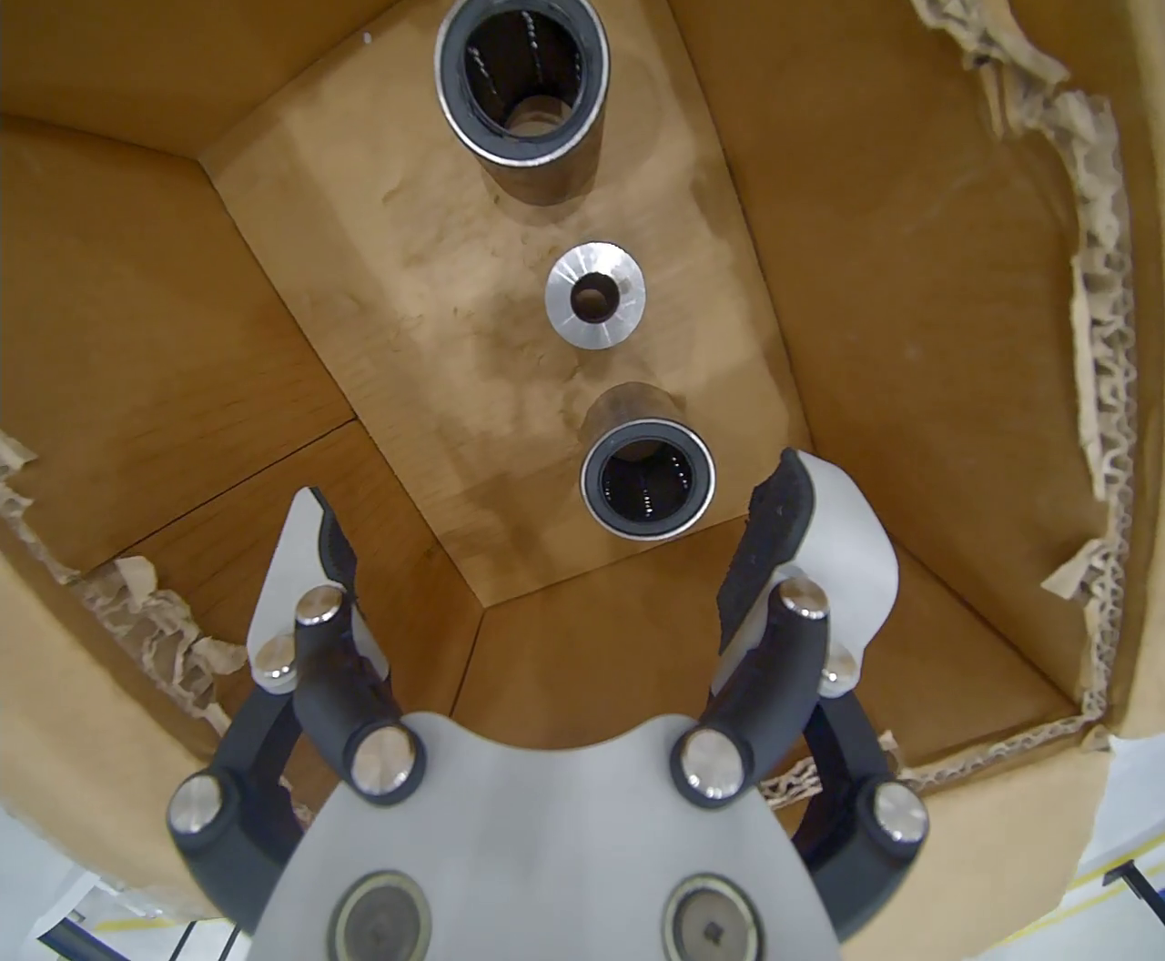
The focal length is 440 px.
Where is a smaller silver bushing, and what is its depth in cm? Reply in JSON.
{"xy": [596, 295], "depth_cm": 16.7}
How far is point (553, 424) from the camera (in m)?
0.23
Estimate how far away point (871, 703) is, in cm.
13.0
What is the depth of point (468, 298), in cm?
20.9
